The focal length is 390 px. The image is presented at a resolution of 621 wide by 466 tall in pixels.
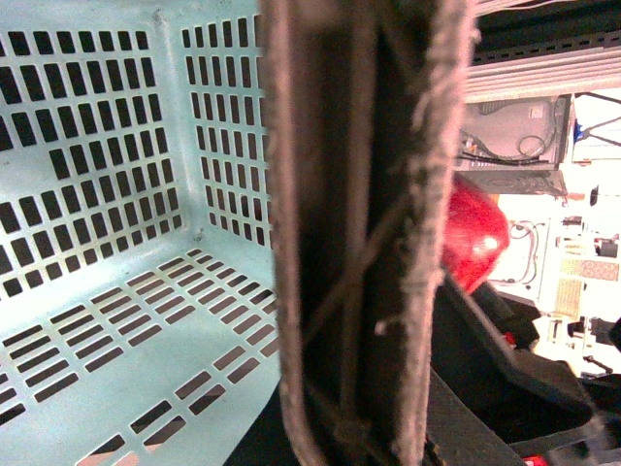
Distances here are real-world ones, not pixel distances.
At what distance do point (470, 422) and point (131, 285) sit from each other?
12.2 cm

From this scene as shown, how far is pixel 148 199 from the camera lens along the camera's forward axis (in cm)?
14.8

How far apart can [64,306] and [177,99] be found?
3.29 inches

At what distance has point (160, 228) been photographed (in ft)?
0.506

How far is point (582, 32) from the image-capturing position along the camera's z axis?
64.8cm

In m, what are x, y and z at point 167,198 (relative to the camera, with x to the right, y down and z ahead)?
(-0.057, -0.016, 0.153)

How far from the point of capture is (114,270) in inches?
5.67

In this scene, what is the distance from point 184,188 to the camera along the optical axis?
0.156 meters

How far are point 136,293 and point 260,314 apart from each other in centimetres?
4.7

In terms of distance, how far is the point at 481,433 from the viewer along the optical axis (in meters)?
0.059

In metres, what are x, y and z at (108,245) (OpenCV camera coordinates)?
(-0.074, 0.003, 0.141)

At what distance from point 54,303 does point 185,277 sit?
44mm

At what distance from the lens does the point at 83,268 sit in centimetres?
13.7

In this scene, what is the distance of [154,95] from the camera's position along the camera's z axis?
0.137 m

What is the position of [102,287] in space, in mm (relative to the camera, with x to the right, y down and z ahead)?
(-76, 18, 141)

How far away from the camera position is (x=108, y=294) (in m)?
0.138
